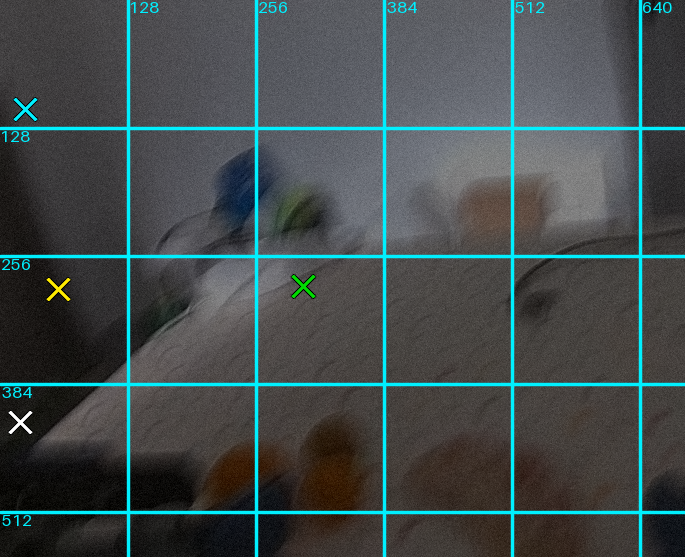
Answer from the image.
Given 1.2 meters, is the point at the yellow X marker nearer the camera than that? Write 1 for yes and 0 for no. 0
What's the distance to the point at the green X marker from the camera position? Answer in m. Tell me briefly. 0.57 meters or so.
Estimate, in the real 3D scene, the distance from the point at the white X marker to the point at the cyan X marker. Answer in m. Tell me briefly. Just about 1.39 meters.
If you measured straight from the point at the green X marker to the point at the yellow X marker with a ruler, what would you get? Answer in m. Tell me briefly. Roughly 2.44 meters in a straight line.
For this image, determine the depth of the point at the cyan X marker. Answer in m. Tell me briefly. Approximately 2.53 meters.
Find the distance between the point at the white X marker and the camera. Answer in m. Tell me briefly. Looks like 2.40 meters.
